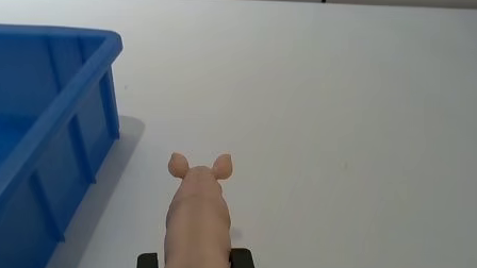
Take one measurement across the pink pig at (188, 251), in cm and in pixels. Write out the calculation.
True span ≈ 2.5 cm
Edges: (165, 251), (229, 251)
Span in the image = 229 - 165 = 64 px
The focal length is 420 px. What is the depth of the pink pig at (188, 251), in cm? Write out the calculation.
Depth = focal length * true span / span in the image = 420 * 2.5 / 64 = 16.4 cm
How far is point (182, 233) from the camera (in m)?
0.17
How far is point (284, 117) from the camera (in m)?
0.32
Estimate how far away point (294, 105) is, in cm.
33.0
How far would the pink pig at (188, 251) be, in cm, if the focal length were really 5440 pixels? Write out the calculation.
Depth = focal length * true span / span in the image = 5440 * 2.5 / 64 = 212.5 cm
